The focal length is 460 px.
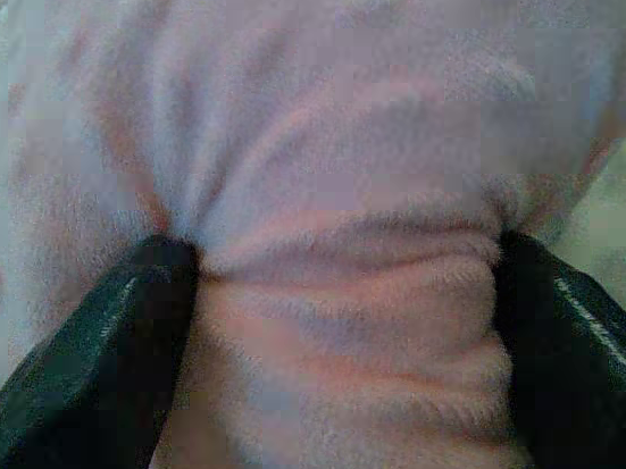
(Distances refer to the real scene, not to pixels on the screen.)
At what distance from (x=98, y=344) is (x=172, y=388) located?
0.088 feet

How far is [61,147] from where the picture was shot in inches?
3.62

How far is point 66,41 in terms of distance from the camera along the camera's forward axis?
0.097 meters

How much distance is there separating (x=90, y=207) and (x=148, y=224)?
0.039 ft

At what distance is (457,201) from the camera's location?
3.03 inches

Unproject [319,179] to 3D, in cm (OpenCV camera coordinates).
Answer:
(0.1, -0.9, 7.9)

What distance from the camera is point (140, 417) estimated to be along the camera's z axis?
0.072 metres

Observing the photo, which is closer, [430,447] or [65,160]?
[430,447]

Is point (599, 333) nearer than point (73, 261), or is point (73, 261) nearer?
point (599, 333)

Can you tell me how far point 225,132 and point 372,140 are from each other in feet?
0.092

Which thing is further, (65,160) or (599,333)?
(65,160)

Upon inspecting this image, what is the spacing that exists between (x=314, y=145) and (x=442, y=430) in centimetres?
5.0

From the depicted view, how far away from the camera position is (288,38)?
8.1 cm

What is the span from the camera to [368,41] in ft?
0.253

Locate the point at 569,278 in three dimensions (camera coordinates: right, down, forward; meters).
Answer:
(0.043, 0.007, 0.078)

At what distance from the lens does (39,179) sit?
9.3cm

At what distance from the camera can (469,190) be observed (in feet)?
0.254

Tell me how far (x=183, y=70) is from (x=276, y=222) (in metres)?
0.035

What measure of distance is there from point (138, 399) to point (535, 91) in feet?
0.272

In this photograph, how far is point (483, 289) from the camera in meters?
0.079

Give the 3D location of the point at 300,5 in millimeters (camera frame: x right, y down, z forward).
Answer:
(-2, -41, 81)
